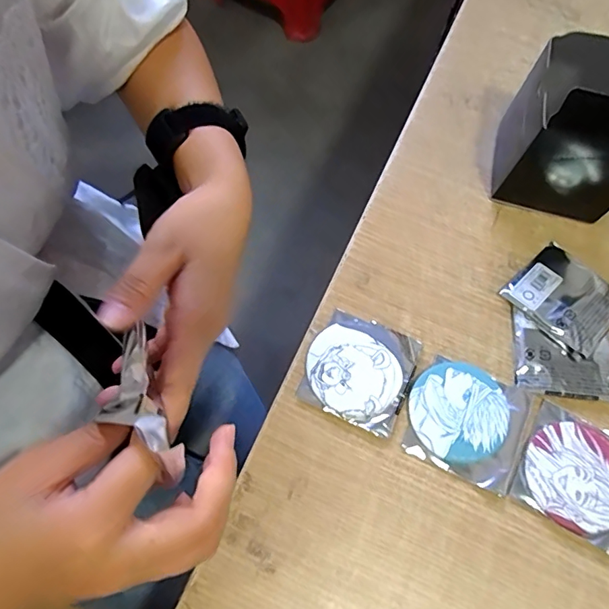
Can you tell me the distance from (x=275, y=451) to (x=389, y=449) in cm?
7.2

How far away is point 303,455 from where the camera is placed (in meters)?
0.301

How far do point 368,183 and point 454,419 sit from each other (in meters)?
0.978

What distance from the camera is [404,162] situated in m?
0.384

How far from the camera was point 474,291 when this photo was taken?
0.347 meters

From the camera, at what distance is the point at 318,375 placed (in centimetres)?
31.3

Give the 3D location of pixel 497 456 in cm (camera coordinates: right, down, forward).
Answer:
(12.1, 9.5, 30.0)

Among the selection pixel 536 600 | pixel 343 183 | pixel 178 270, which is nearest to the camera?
pixel 178 270

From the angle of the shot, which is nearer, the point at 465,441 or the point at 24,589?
the point at 24,589

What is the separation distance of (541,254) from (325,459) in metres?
0.217

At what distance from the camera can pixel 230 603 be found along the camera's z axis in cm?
27.1

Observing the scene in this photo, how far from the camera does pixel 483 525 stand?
0.291m

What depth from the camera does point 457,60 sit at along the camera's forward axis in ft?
1.405

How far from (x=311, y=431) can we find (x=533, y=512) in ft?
0.470

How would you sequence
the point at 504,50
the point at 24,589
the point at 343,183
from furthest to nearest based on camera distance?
the point at 343,183 → the point at 504,50 → the point at 24,589

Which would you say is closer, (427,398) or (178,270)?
(178,270)

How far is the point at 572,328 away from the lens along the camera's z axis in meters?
0.326

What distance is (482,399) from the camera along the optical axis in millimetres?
311

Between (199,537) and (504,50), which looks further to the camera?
(504,50)

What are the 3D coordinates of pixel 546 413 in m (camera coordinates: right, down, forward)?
(0.157, 0.071, 0.312)

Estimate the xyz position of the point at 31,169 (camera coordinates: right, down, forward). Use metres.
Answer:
(-0.155, -0.077, 0.272)

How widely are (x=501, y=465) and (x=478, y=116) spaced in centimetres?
27.9

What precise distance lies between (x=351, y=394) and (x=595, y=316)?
178 millimetres
